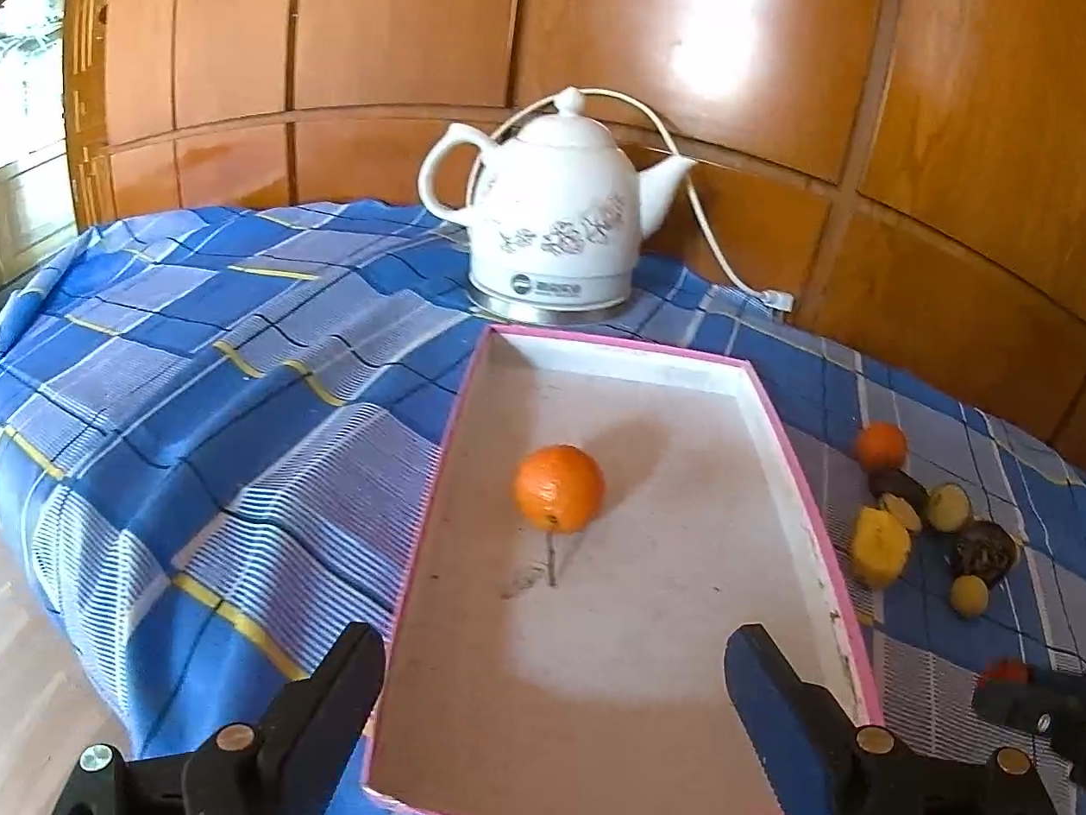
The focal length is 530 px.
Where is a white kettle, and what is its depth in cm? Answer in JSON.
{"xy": [559, 215], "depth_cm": 37.3}
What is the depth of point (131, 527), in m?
0.202
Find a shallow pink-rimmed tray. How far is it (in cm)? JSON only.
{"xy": [574, 706], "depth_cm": 19.5}
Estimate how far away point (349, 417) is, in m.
0.296
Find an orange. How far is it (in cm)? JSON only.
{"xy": [559, 484], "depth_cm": 23.5}
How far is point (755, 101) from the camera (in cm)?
40.8
